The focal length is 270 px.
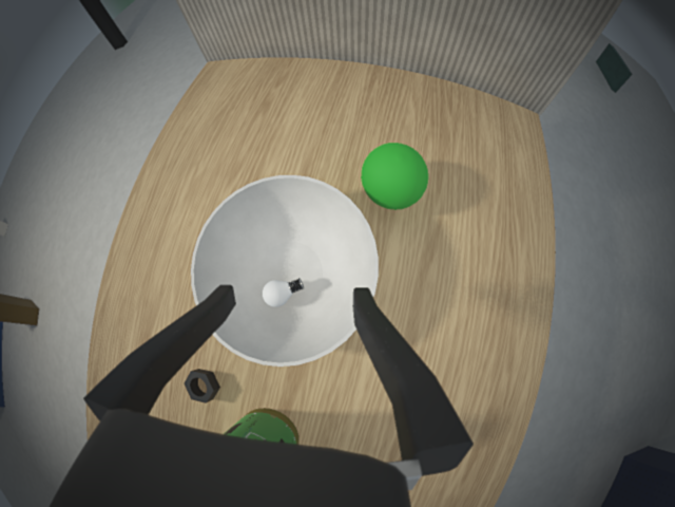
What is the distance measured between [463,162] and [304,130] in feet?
0.653

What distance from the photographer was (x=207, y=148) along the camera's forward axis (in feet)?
1.021

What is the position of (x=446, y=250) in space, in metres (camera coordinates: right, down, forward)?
(0.114, -0.003, 0.265)

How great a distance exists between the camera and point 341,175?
290mm

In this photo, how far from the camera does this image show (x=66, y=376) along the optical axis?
2.788ft

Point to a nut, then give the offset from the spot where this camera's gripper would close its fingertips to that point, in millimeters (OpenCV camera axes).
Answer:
[196, 389], offset (-125, 120, 90)

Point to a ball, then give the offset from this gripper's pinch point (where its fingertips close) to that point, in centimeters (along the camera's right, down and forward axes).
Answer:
[394,175], offset (7.4, -9.0, 7.5)

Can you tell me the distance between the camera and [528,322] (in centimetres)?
24.1

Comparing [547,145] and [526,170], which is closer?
[526,170]

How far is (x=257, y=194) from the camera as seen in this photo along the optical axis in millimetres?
244

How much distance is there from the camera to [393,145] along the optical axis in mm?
227

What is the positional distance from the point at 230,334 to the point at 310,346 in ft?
0.234

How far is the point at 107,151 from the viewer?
46.06 inches

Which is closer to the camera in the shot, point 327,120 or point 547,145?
point 327,120

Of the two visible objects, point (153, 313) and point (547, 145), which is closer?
point (153, 313)

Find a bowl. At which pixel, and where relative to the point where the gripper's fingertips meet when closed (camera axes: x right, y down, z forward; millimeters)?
(286,248), offset (-27, -29, 124)

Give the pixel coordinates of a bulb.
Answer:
(281, 292)

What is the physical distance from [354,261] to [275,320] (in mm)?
94

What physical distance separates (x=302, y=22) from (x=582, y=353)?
147.3cm

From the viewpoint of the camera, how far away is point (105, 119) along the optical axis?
4.125 ft

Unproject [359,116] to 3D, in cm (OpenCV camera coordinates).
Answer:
(2.7, -17.3, 31.0)
